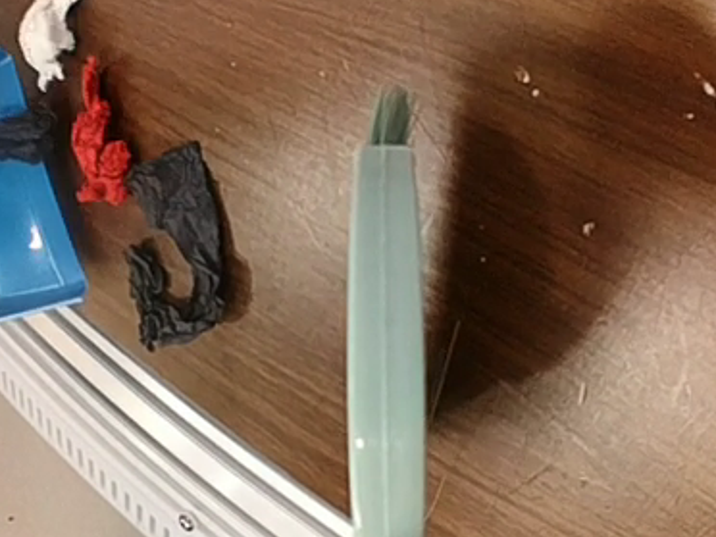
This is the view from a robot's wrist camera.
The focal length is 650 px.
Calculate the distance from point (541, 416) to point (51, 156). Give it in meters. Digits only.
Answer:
0.25
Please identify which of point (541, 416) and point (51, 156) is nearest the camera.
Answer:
point (541, 416)
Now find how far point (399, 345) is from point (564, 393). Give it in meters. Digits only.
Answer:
0.12
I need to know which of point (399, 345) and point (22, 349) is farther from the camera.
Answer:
point (22, 349)
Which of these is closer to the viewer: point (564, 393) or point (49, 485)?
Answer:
point (564, 393)
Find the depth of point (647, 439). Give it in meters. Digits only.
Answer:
0.18
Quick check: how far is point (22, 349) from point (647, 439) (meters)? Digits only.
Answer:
0.36
